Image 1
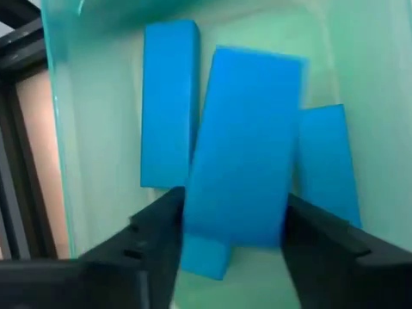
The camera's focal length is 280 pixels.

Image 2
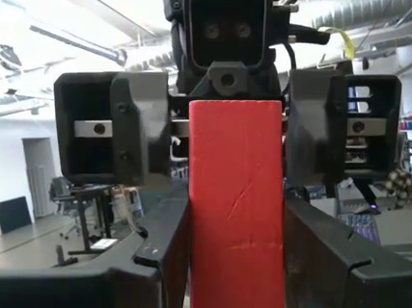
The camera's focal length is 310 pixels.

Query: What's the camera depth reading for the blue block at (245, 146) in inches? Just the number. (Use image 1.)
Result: 3.2
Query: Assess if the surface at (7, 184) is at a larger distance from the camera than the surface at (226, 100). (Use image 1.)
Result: Yes
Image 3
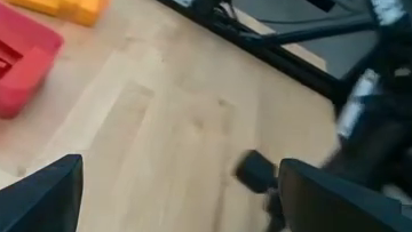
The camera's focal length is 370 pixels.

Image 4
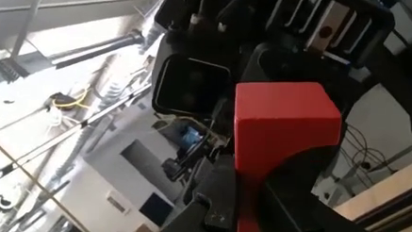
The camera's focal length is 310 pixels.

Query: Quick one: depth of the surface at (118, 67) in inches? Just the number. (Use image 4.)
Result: 188.3
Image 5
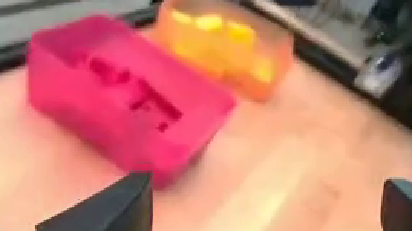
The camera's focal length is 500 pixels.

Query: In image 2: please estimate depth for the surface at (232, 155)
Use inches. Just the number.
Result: 3.8
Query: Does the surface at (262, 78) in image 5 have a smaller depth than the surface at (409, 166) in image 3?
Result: No
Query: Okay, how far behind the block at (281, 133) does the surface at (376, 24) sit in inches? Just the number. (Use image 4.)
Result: 2.2
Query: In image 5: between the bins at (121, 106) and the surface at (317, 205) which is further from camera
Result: surface at (317, 205)
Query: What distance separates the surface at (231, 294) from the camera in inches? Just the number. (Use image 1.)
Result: 6.1
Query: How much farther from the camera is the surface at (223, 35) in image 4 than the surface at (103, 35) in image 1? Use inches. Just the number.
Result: 3.4
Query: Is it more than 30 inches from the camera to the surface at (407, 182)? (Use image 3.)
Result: No
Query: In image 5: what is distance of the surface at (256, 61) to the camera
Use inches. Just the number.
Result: 26.0
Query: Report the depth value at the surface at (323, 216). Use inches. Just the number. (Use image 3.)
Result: 3.5
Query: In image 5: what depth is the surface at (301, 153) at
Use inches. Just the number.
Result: 24.3
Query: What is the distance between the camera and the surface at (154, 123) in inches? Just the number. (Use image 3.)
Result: 21.7
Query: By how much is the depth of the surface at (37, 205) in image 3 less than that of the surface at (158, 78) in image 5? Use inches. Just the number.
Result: 18.7
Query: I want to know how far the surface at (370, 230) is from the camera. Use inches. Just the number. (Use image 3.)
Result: 3.0
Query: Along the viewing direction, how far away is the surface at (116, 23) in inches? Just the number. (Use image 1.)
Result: 6.2
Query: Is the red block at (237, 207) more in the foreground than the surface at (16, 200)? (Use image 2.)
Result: Yes
